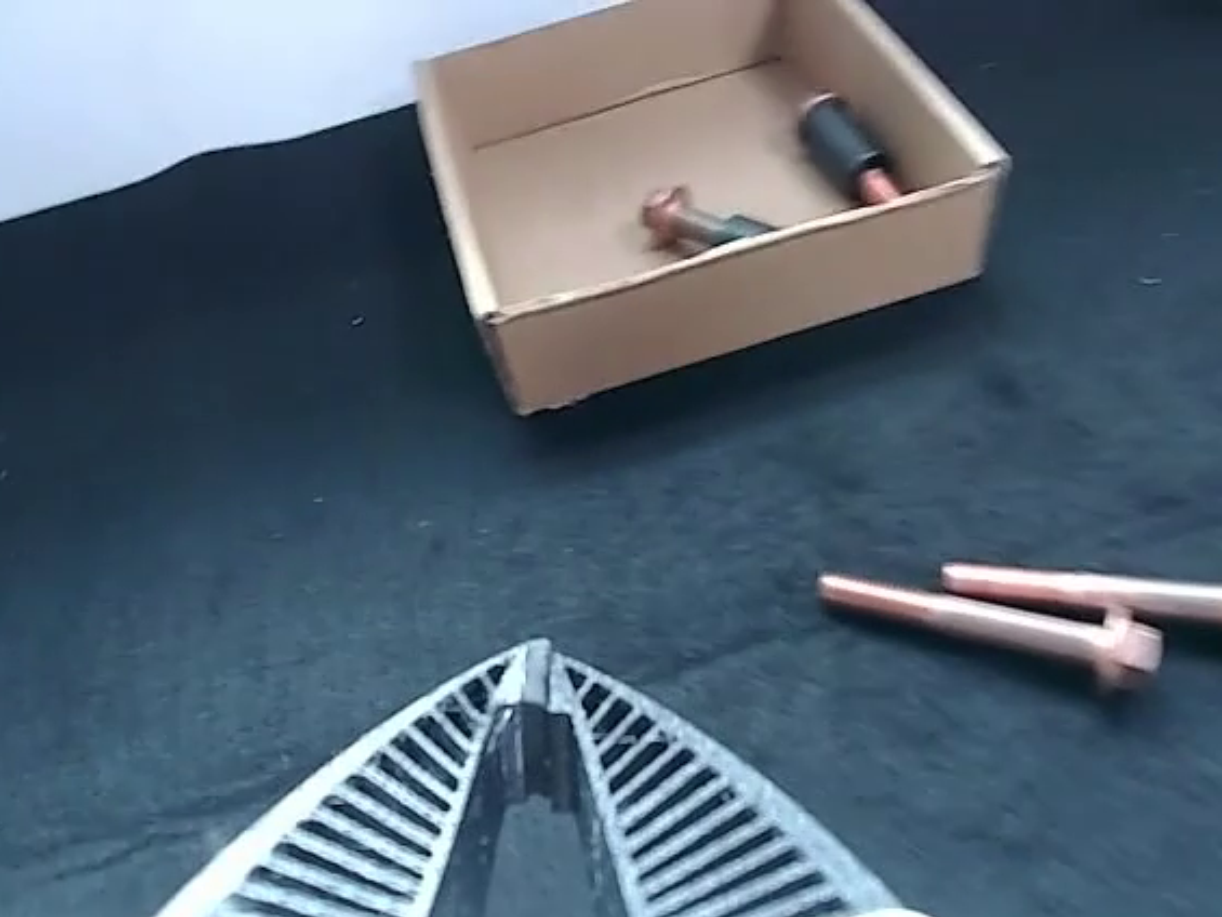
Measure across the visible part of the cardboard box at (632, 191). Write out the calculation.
Physical span ≈ 15.2 cm
Endpoints: (453, 245), (952, 96)
Span in the image = sqrt((952 - 453)^2 + (245 - 96)^2) = 521 px
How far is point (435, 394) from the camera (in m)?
0.30
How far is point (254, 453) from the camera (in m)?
0.29
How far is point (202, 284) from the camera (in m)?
0.34
